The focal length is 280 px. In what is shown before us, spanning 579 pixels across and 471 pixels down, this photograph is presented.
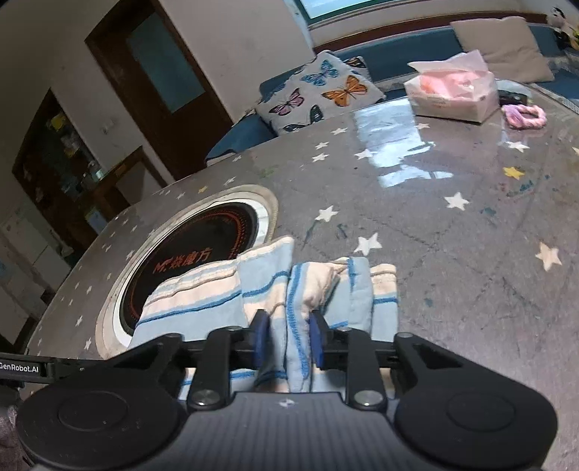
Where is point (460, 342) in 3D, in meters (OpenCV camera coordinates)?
(0.096, 0.058, 0.126)

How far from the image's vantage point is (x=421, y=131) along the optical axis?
1.060ft

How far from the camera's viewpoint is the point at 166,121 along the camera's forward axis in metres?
2.341

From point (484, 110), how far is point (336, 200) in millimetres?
245

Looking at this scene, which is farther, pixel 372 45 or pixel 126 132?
pixel 126 132

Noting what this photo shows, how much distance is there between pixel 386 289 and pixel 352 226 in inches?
3.42

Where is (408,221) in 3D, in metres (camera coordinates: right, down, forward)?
(0.099, -0.012, 0.216)

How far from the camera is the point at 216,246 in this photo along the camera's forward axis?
33.8 centimetres

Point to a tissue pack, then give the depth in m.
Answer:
(454, 91), 0.281 m

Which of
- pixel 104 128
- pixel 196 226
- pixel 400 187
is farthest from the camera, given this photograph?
pixel 104 128

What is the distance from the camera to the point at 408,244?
0.198m

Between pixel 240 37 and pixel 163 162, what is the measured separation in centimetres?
136.4

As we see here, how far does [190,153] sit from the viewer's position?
8.151ft

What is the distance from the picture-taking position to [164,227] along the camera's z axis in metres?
0.475

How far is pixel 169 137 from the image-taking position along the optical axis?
7.859 ft

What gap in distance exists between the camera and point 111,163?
2.472 meters

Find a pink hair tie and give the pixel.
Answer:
(524, 115)

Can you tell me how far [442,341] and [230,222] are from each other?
29.8 centimetres

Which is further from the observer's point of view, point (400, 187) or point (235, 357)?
point (400, 187)
